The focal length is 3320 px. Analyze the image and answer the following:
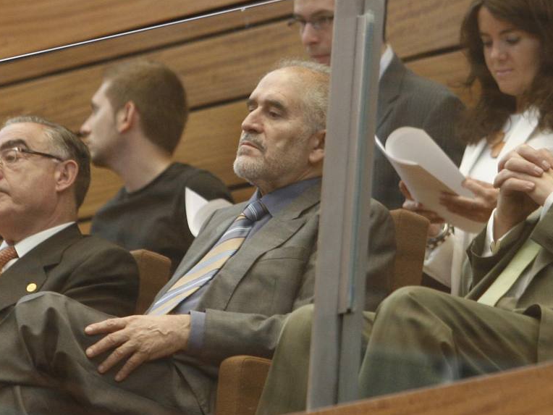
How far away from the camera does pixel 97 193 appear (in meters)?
6.20

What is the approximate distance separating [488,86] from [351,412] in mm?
566

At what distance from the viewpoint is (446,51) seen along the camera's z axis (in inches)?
194

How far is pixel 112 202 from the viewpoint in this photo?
621 cm

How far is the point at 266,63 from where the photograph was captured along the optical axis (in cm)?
551

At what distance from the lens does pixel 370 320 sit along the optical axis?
16.1 feet

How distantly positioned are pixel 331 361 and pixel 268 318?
1.51 ft

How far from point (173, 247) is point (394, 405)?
1.26m

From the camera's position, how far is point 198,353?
5340 millimetres

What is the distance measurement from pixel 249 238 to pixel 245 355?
2.14ft

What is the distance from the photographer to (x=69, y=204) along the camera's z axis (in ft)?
20.8

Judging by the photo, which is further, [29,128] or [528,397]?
[29,128]

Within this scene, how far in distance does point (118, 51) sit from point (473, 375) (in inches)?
50.3

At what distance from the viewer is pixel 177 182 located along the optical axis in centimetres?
595

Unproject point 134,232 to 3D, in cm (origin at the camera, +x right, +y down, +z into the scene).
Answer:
(-25, 5, 598)

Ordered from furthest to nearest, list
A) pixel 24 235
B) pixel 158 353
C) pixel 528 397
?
pixel 24 235 → pixel 158 353 → pixel 528 397

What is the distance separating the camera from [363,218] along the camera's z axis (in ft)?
16.5

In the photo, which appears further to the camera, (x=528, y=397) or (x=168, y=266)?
(x=168, y=266)

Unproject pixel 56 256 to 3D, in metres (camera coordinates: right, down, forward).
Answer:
(-0.42, 0.09, 6.34)

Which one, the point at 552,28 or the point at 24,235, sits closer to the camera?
the point at 552,28

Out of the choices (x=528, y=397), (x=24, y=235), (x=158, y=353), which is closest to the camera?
(x=528, y=397)

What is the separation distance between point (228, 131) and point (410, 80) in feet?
2.38

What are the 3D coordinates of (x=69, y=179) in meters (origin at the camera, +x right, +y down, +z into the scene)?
(-0.38, -0.05, 6.15)
